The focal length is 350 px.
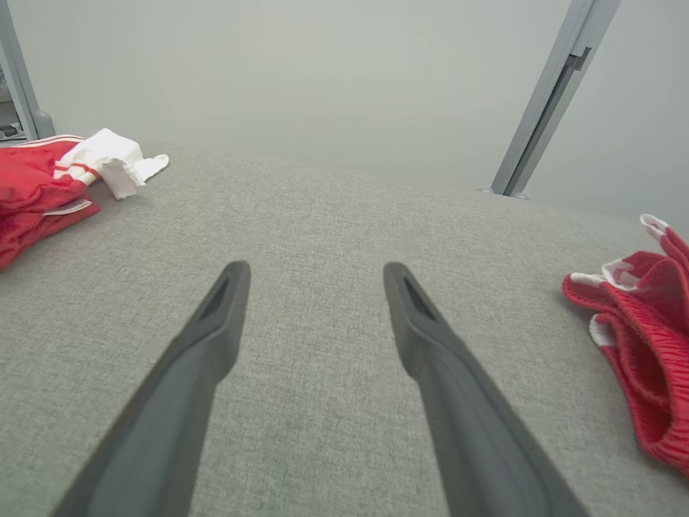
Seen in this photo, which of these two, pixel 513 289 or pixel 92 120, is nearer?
pixel 513 289

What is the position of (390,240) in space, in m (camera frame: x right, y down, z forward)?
(0.036, -0.014, 0.283)

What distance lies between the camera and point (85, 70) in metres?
0.646

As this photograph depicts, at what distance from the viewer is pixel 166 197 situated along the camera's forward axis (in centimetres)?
29.7

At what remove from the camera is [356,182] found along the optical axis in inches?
14.77

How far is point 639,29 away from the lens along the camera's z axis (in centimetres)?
50.6

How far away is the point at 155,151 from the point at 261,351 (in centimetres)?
30.8

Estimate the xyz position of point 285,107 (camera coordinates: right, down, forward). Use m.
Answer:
(-0.111, -0.284, 0.643)

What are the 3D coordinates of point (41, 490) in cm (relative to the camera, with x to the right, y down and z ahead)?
(-12.4, 9.5, 13.3)

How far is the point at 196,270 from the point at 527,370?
212 mm

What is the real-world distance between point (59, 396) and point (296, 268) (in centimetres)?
14.6

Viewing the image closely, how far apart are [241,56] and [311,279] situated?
1.781 ft

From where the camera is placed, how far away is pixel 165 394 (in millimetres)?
63

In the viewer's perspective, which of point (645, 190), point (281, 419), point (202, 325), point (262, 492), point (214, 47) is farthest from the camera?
point (645, 190)

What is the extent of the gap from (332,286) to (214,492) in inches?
5.05

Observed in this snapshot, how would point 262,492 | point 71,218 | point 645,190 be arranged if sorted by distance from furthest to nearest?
1. point 645,190
2. point 71,218
3. point 262,492

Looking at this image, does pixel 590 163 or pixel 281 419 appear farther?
pixel 590 163

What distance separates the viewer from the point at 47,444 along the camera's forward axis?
14.5cm

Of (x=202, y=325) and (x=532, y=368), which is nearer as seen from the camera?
(x=202, y=325)

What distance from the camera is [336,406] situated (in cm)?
17.4

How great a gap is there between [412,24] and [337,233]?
0.444m

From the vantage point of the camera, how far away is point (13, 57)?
64.1cm

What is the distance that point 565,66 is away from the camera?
564 millimetres
